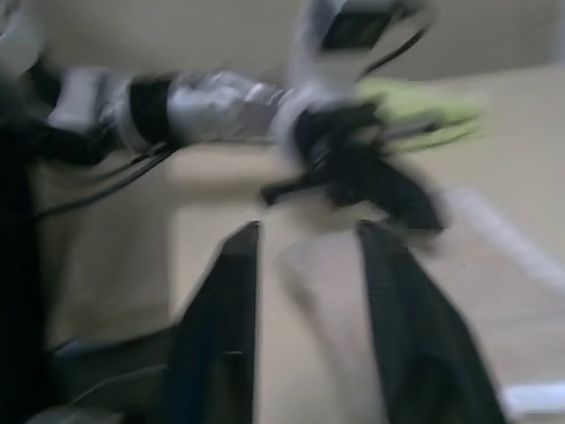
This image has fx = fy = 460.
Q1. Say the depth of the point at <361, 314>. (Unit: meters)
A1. 0.274 m

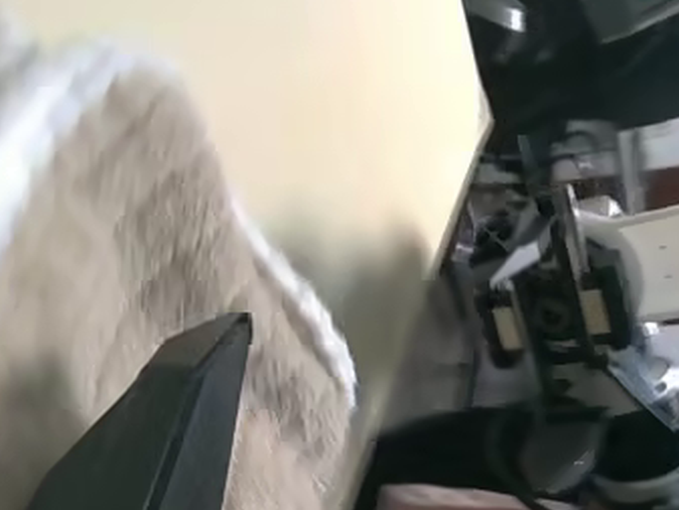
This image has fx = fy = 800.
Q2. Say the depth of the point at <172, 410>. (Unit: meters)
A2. 0.093 m

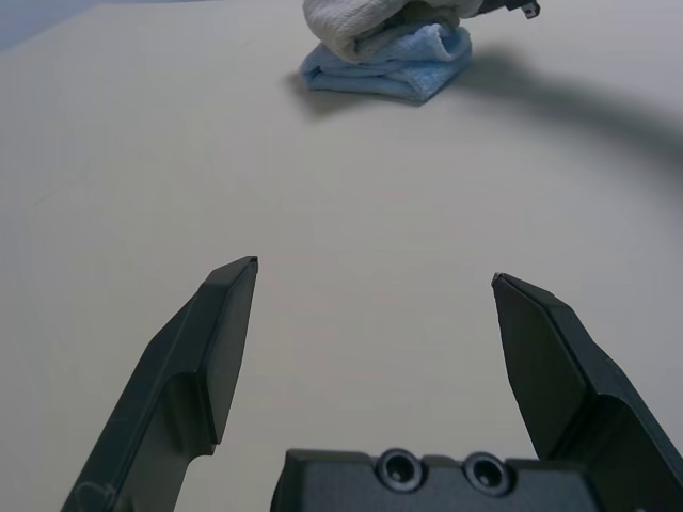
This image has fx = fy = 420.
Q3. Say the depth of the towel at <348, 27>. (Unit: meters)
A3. 0.375 m

